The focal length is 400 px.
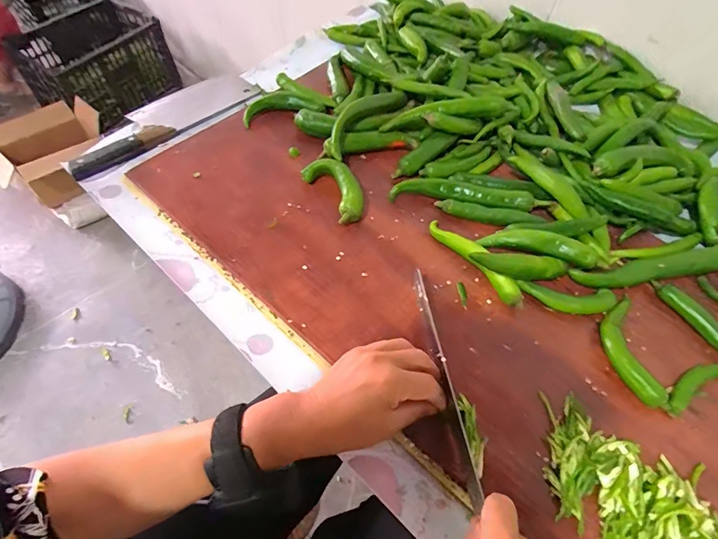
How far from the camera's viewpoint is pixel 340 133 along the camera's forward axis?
1.691ft

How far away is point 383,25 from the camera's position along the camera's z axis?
694 millimetres

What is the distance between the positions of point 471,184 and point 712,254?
269 millimetres

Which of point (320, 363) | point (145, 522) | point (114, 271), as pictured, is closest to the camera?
point (145, 522)

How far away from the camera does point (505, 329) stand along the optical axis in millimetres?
412

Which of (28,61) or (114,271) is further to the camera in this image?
(28,61)

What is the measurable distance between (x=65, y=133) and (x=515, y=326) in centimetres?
155.9

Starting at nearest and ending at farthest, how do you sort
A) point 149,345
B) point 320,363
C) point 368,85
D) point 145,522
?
point 145,522 < point 320,363 < point 368,85 < point 149,345

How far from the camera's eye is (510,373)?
0.39 m

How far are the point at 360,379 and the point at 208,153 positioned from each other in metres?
0.38

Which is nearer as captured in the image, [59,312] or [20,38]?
[59,312]

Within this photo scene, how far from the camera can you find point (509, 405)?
0.37 metres

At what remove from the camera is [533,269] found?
418 mm

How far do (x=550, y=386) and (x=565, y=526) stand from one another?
0.376 ft

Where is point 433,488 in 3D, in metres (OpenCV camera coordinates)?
(0.063, 0.183, 0.336)

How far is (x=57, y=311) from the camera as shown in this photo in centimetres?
114.3

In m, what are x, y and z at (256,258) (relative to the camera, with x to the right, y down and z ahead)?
(-0.112, -0.012, 0.440)

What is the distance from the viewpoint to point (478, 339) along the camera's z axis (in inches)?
15.95

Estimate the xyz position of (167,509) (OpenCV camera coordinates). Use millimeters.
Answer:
(-138, 173, 290)

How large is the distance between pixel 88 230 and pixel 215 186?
110.0cm

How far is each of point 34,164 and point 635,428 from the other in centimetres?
164.5

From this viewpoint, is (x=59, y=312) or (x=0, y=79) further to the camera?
(x=0, y=79)

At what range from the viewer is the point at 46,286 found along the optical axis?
1.19m
